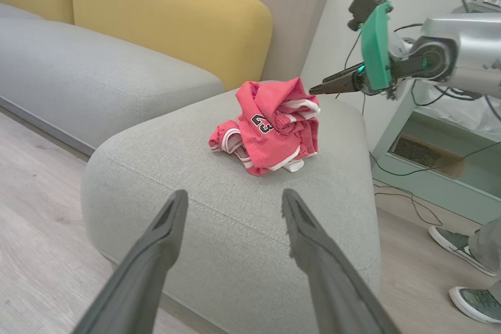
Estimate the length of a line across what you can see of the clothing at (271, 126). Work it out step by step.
Real size ≈ 19.0 cm
Opposite edges: (214, 131), (318, 123)
Size in the image = √((318 − 214)² + (131 − 123)²) = 104 px
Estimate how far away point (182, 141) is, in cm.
46.1
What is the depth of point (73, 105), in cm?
76.0
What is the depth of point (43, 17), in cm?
142.0
